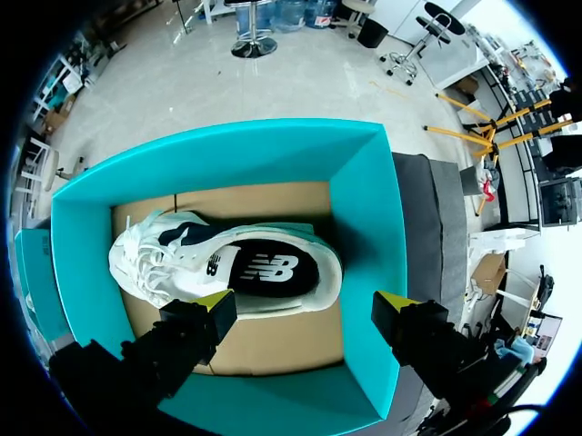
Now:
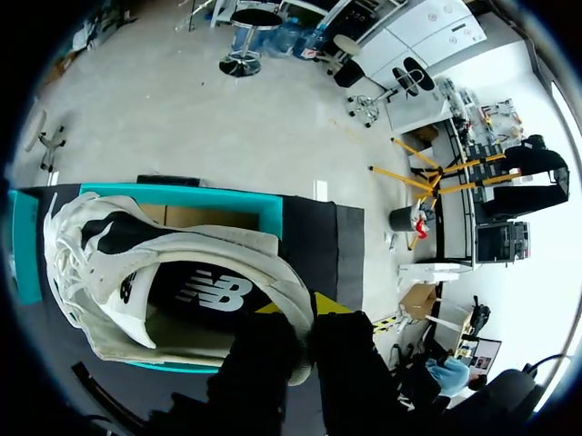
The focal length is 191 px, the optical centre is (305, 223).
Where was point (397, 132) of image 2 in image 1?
[439, 87]
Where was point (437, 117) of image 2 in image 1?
[475, 66]
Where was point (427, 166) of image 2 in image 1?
[479, 121]
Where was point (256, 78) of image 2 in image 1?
[276, 55]
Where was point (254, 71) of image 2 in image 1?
[271, 49]
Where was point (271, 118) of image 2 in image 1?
[305, 89]
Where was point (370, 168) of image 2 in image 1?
[425, 128]
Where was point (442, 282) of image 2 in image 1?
[508, 251]
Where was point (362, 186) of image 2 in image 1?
[421, 148]
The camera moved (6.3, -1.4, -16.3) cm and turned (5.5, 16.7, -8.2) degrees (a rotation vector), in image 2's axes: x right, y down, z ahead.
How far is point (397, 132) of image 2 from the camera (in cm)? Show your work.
Match in image 1: (439, 87)
Lens distortion: too large to triangulate
Depth ≈ 193.2 cm
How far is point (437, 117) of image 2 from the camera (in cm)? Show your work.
Match in image 1: (475, 66)
Lens distortion: too large to triangulate
Depth ≈ 145.5 cm
